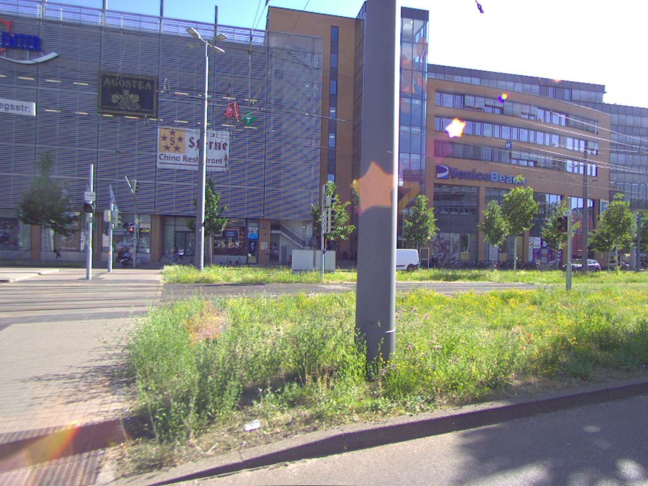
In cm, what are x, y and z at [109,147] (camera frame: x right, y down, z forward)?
(-2083, -892, 3800)

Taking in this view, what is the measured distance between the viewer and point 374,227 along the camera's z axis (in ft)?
14.5

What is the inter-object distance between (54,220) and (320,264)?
23.4 metres

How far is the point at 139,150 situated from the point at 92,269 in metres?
23.3

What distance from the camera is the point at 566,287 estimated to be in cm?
1408

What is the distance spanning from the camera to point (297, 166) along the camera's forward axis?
41976mm

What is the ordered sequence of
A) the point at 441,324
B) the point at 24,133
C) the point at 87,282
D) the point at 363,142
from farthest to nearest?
the point at 24,133
the point at 87,282
the point at 441,324
the point at 363,142

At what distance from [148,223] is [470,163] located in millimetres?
40355

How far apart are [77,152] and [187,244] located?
13.2 m

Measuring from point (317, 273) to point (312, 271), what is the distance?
0.29 m

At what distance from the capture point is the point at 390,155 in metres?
4.48

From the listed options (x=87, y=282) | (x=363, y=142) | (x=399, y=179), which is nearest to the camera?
(x=363, y=142)

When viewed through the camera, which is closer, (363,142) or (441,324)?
(363,142)

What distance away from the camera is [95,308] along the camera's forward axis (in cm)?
810

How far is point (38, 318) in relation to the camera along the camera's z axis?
263 inches

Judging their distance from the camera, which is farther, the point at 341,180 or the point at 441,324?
the point at 341,180

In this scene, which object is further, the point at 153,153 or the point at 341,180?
the point at 341,180

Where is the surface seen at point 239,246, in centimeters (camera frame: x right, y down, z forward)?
(-880, 38, 4112)

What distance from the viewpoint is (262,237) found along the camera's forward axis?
41663 millimetres

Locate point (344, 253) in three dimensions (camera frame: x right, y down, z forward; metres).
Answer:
(2.45, 1.20, 48.38)

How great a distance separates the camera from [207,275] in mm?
16553

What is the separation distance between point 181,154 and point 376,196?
38.7 m

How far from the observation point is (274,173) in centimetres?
4140
